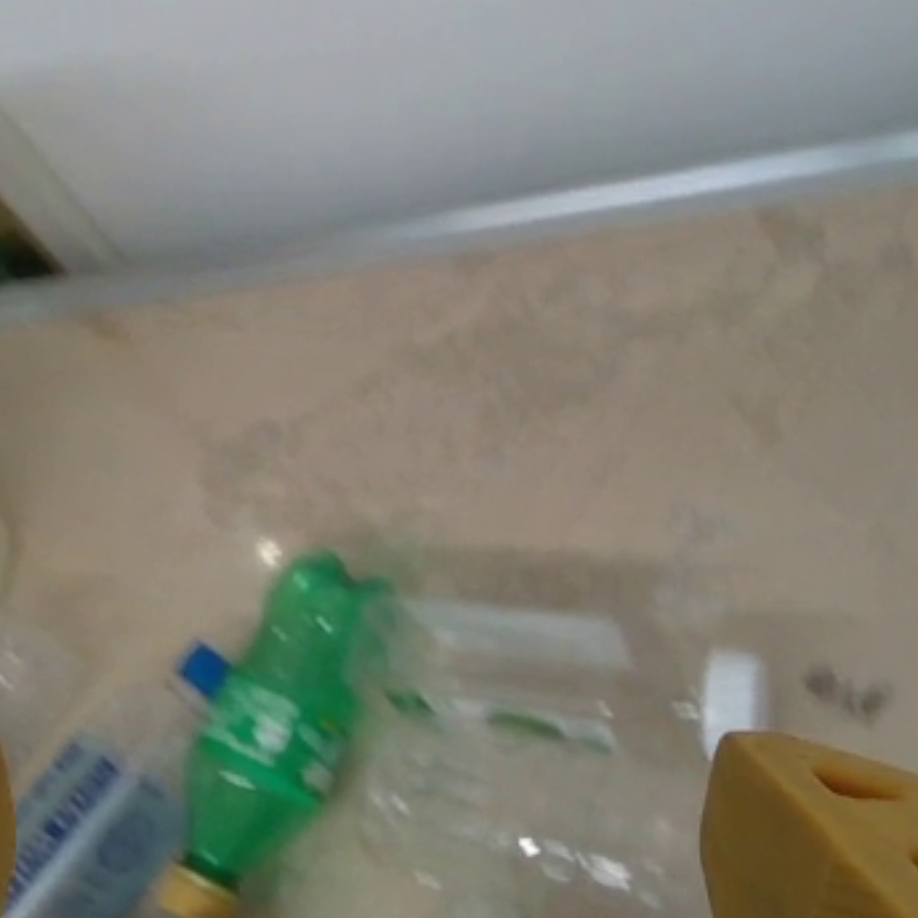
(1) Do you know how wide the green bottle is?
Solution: 2.4 in.
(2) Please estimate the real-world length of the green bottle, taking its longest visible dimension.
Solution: 5.4 in.
